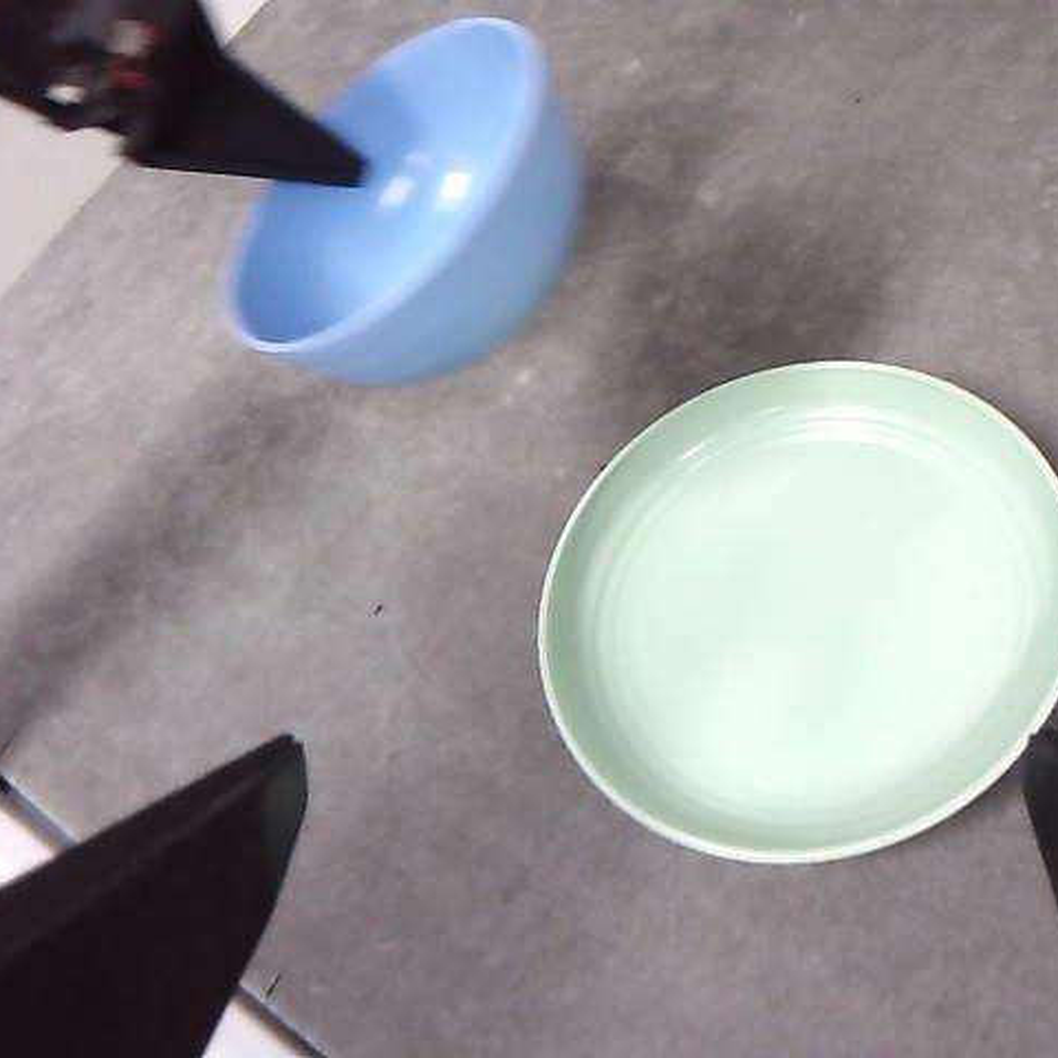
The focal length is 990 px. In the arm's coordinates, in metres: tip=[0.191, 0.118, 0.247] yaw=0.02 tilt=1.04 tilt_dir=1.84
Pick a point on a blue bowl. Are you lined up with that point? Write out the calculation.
Blue bowl: pixel (450, 270)
Going straight down, the gripper lands at: (957, 1044)
Error right in the image ≈ -0.098 m
Error up in the image ≈ 0.199 m
Image right, in the arm's axes = (cos(yaw), sin(yaw)) = (cos(0.02), sin(0.02)) = (1.000, 0.020)
Image up, in the arm's axes = (-sin(yaw), cos(yaw)) = (-0.020, 1.000)
Move = error right · image right + error up · image up = -0.098 · (1.000, 0.020) + 0.199 · (-0.020, 1.000) = (-0.102, 0.197) m
New position = tip + move = (0.191, 0.118) + (-0.102, 0.197) = (0.089, 0.315) m
Distance to move = √((-0.102)² + 0.197²) = 0.222 m
Lined up (within 0.02 m)? 0.222 ≥ 0.02, so no
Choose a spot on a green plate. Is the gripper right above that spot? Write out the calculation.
Green plate: pixel (812, 605)
Going straight down, the gripper lands at: (957, 1044)
Error right in the image ≈ -0.027 m
Error up in the image ≈ 0.148 m
Image right, in the arm's axes = (cos(yaw), sin(yaw)) = (cos(0.02), sin(0.02)) = (1.000, 0.020)
Image up, in the arm's axes = (-sin(yaw), cos(yaw)) = (-0.020, 1.000)
Move = error right · image right + error up · image up = -0.027 · (1.000, 0.020) + 0.148 · (-0.020, 1.000) = (-0.030, 0.147) m
New position = tip + move = (0.191, 0.118) + (-0.030, 0.147) = (0.161, 0.265) m
Distance to move = √((-0.030)² + 0.147²) = 0.150 m
Lined up (within 0.02 m)? 0.150 ≥ 0.02, so no
